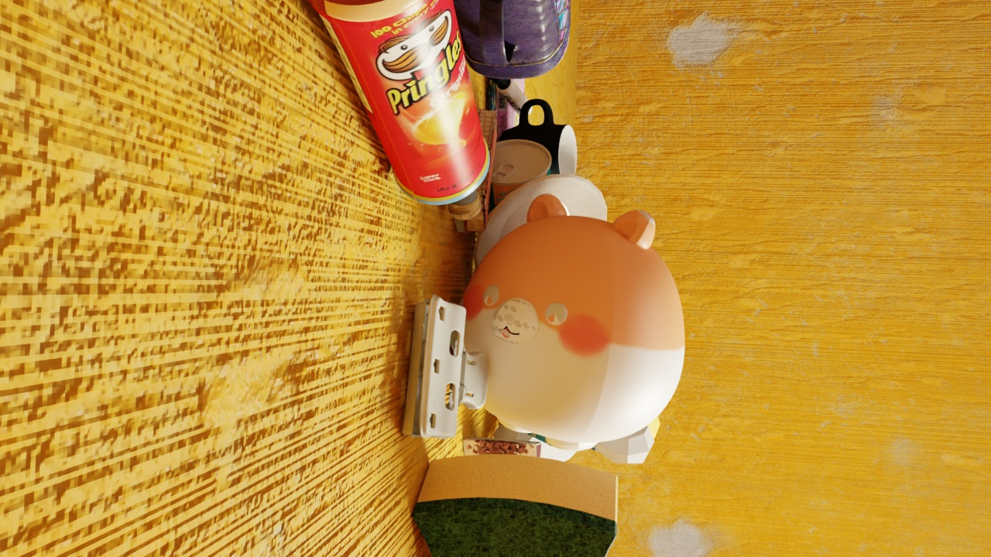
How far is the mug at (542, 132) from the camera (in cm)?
100.2
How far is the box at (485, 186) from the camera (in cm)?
86.4
